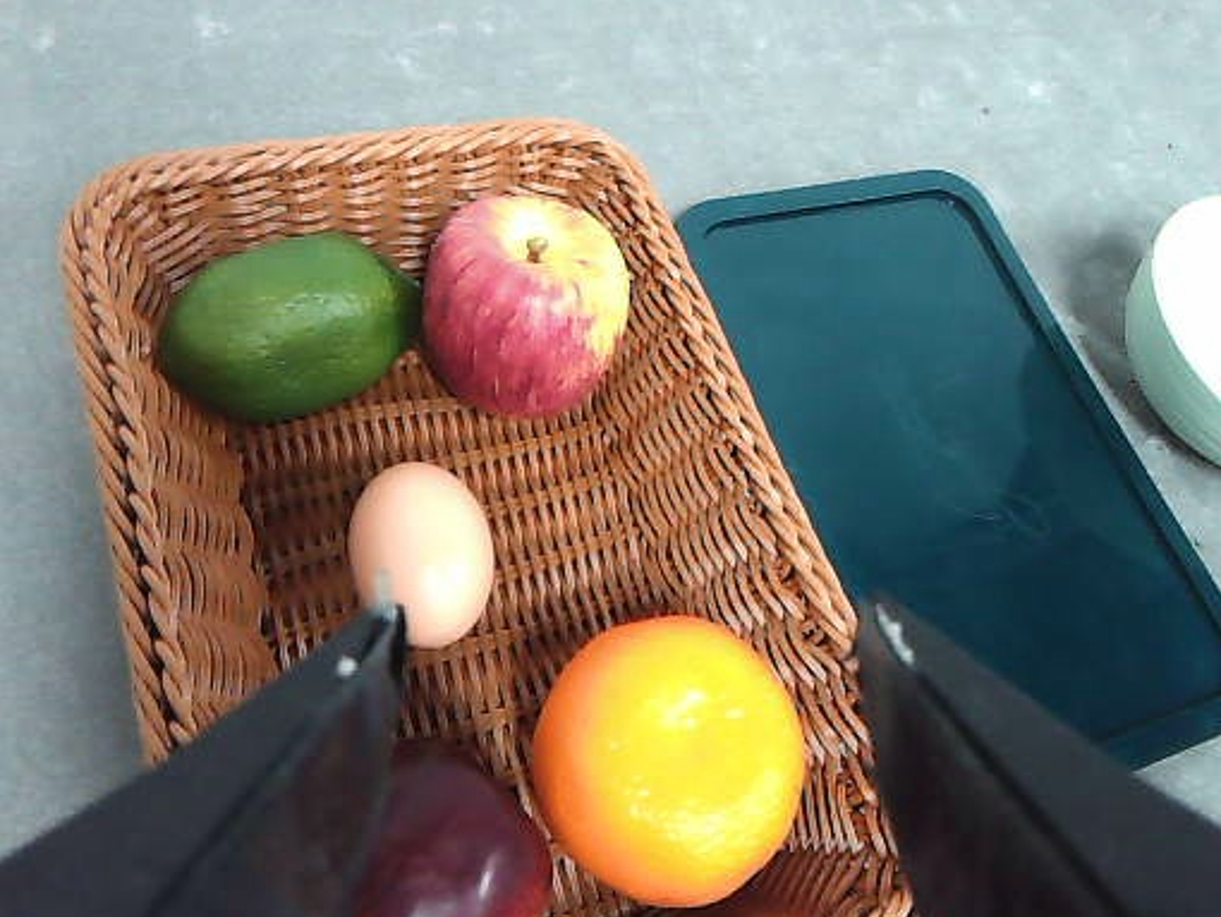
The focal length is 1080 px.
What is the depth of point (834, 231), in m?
0.498
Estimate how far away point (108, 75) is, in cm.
45.4
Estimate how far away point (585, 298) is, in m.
0.355
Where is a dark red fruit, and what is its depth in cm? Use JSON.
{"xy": [448, 879], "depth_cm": 26.6}
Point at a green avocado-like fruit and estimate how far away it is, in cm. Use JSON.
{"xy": [290, 322], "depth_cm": 34.3}
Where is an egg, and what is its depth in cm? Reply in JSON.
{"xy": [424, 551], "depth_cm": 32.7}
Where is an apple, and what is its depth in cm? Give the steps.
Location: (525, 302)
Edges: (526, 195), (526, 417)
Size in pixels = 417 - 195 = 222 px
True size ≈ 7.7 cm
Distance from the camera = focal length × true size / size in pixels = 1080 × 7.7 / 222 = 37.5 cm
